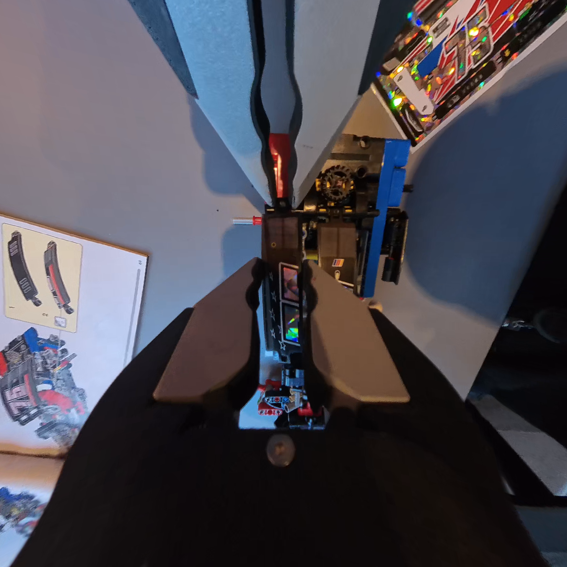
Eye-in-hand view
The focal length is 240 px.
| point (59, 421) z-depth (cm) | 24.3 |
| point (393, 221) vs point (126, 256) closest | point (393, 221) |
| farther-by point (81, 136) vs the black holographic-stickered curved panel at (284, 307) (cm) | 3.1 |
| closest to lens, point (180, 195) or point (356, 90) | point (356, 90) |
| Euclidean the black holographic-stickered curved panel at (284, 307)–point (126, 256) (cm) | 14.9 |
| estimated depth of point (127, 75) (cm) | 16.3 |
